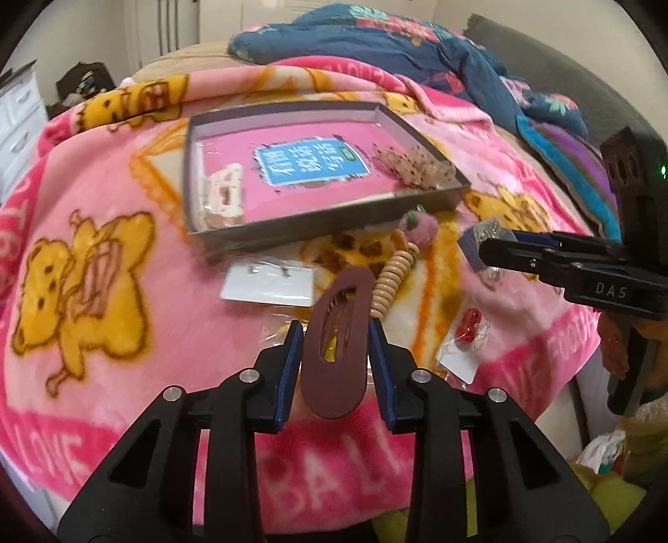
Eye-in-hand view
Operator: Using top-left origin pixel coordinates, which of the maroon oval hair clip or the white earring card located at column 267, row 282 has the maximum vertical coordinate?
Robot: the maroon oval hair clip
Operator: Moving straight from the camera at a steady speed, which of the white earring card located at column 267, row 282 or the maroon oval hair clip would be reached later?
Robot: the white earring card
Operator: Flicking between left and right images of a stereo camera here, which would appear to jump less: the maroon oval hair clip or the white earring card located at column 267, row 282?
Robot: the white earring card
